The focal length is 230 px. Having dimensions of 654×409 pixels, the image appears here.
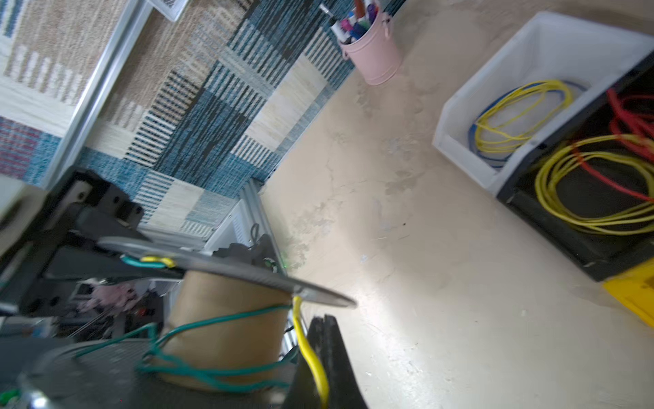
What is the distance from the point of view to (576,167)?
0.278 m

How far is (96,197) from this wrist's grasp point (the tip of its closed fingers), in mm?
220

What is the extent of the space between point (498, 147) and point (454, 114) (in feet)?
0.252

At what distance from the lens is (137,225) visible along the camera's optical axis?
0.225m

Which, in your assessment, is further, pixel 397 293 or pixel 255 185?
pixel 255 185

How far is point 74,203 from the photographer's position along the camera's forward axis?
0.175 metres

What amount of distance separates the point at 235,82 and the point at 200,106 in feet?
0.337

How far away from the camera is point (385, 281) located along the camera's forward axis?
39.1 centimetres

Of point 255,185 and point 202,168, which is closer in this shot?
point 202,168

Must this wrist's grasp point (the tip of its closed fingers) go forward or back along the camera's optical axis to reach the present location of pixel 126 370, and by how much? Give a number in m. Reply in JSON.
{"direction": "forward", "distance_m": 0.045}

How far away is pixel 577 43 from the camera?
26.6 centimetres

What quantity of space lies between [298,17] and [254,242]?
0.534m

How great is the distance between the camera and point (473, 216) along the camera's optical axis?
336mm

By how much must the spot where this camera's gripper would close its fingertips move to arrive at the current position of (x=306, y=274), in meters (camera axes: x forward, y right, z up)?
(0.407, -0.036, -0.097)

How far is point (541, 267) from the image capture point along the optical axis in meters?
0.278

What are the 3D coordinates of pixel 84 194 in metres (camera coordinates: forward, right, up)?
(0.184, -0.191, 0.005)

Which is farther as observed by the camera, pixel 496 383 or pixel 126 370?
pixel 496 383

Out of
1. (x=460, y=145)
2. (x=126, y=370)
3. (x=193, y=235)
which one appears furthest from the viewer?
(x=193, y=235)

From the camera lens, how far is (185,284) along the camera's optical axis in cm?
15.9

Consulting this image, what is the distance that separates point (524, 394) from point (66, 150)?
33.69 inches

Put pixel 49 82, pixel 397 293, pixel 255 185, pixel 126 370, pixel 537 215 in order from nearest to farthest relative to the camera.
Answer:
pixel 126 370, pixel 537 215, pixel 397 293, pixel 49 82, pixel 255 185

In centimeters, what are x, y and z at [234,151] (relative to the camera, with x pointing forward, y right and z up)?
(67.7, -26.2, 13.9)

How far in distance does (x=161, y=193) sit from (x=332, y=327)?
2.455 feet

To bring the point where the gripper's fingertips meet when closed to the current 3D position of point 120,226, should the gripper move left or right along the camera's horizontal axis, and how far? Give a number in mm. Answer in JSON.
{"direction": "left", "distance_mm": 158}

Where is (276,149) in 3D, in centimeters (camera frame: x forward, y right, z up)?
(73.3, -14.9, 15.5)

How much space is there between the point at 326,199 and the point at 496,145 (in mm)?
320

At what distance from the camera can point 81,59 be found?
1.401 ft
